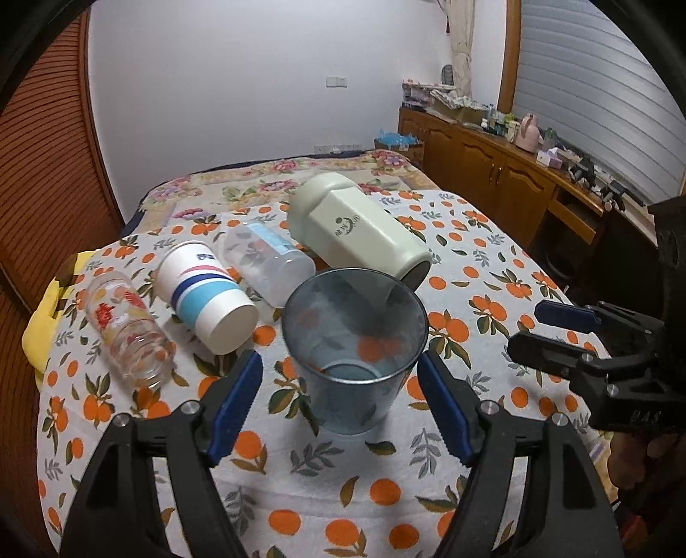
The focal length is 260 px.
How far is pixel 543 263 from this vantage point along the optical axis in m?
1.162

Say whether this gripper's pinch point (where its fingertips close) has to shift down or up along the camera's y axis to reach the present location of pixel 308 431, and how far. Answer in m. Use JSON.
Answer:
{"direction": "down", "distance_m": 0.069}

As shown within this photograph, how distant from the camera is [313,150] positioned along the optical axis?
2021mm

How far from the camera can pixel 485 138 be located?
48.30 inches

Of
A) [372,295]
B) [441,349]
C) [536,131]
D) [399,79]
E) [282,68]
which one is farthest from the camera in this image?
[399,79]

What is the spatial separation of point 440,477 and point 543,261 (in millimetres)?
1518

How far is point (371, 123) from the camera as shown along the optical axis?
6.497 ft

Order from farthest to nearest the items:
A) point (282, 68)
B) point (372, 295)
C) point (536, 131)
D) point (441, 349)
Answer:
point (282, 68), point (536, 131), point (441, 349), point (372, 295)

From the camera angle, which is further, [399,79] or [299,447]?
[399,79]

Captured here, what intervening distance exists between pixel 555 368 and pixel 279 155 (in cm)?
225.7

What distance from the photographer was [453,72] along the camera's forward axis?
1.456 m

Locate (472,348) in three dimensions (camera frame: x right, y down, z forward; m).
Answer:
(0.123, 0.059, 0.221)

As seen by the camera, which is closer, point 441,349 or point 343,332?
point 343,332

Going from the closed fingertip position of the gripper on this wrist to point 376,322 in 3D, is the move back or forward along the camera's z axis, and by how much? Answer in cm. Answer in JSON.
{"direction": "forward", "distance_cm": 2.2}

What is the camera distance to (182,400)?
0.169 m

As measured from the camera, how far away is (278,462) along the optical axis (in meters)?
0.147

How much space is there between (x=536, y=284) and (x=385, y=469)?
0.305 metres

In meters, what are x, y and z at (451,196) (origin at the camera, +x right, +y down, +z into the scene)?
(0.211, -0.171, 0.455)

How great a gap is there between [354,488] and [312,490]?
0.028m

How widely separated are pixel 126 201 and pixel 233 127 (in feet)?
3.780

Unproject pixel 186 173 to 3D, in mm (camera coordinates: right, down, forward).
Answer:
(-1269, -918, 1741)

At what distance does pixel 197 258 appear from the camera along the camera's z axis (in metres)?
0.197

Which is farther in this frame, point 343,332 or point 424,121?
point 424,121

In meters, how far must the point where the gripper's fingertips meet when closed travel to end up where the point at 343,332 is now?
0.030

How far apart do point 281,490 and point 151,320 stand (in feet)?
0.539

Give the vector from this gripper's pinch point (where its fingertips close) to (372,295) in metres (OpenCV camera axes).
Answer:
(0.017, -0.029, 0.015)

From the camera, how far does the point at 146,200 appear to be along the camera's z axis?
0.954m
